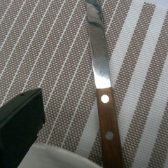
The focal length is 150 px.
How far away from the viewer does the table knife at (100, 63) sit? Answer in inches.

5.1 in

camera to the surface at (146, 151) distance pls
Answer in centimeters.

11.2 cm

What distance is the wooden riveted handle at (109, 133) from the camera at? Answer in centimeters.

11.4 cm

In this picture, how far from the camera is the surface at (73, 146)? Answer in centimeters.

12.4 cm

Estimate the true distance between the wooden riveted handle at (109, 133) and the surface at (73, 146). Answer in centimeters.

3.2 cm

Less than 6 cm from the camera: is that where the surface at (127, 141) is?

no

